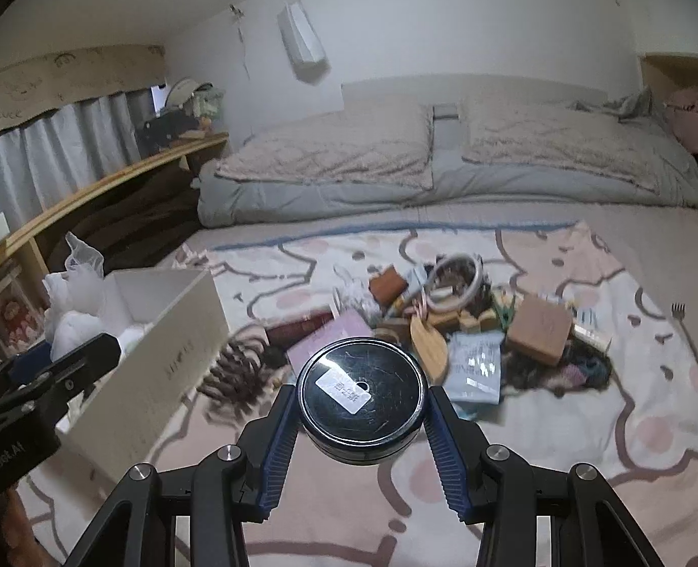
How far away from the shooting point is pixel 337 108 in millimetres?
1152

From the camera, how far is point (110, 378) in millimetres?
237

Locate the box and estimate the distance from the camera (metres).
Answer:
(173, 335), 0.343 metres

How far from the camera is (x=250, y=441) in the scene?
0.08 meters

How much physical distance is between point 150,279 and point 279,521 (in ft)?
1.44

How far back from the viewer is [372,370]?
0.11 meters

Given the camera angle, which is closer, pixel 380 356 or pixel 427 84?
pixel 380 356

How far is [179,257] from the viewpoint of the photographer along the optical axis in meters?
0.70

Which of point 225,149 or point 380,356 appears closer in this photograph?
point 380,356

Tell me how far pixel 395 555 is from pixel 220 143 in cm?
151.3

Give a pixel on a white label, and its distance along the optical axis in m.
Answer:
[361,396], 0.105 m

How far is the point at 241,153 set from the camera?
960 millimetres

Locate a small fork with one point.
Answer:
(677, 312)

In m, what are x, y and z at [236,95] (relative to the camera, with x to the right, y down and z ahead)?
(-0.509, -0.863, 1.168)

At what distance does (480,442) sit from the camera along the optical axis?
0.08 metres

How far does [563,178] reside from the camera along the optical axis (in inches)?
28.11

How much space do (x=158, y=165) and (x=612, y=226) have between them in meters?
1.37

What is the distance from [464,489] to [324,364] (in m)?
0.07

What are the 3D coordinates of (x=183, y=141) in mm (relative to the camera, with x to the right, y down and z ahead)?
(-693, -613, 1088)

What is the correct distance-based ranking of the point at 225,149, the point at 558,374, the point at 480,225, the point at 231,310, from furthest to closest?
the point at 225,149 → the point at 480,225 → the point at 231,310 → the point at 558,374
